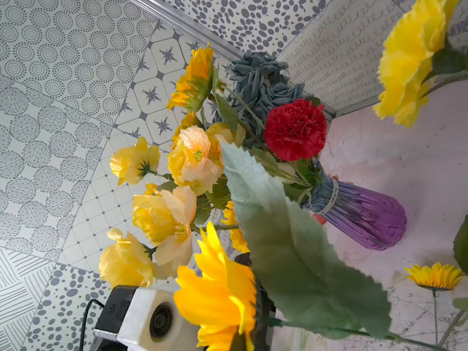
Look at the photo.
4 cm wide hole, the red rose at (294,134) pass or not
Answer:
no
